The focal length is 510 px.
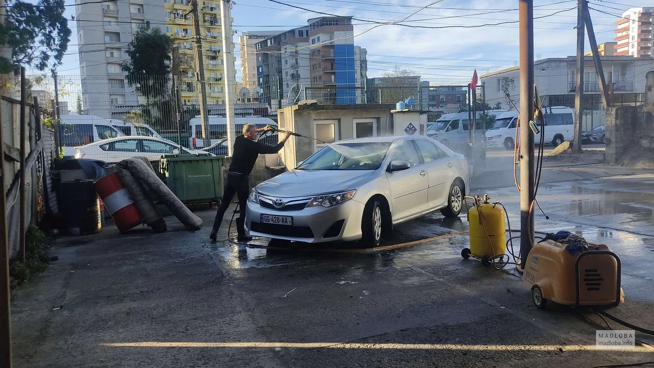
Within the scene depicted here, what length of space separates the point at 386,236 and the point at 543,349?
4.20 metres

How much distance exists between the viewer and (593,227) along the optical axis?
309 inches

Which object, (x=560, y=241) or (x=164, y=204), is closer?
(x=560, y=241)

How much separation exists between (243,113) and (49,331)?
15594 millimetres

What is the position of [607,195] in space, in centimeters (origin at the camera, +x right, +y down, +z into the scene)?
(627, 26, 1134)

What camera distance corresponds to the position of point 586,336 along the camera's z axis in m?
3.87

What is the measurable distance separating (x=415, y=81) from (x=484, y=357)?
15.7m

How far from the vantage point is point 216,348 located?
380cm

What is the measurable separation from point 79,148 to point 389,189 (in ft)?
36.3

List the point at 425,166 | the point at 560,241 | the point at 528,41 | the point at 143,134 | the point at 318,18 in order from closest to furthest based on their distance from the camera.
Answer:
the point at 560,241 < the point at 528,41 < the point at 425,166 < the point at 143,134 < the point at 318,18

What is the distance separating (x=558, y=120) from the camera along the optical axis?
32.0 meters

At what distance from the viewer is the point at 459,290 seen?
5.00 meters

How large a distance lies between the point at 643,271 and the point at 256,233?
14.9 ft

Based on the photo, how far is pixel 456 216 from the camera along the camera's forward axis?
9.23m

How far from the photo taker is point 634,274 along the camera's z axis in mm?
5367

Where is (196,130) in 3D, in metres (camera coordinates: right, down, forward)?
(-5.95, -2.45, 23.11)

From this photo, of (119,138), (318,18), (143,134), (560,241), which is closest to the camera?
(560,241)

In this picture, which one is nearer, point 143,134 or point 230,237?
point 230,237

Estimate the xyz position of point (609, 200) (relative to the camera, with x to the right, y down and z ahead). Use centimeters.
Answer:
(591, 35, 1060)

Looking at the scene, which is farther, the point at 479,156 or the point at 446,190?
the point at 479,156

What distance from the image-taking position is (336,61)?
241 feet

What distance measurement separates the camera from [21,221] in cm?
643

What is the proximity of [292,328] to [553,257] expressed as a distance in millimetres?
2259
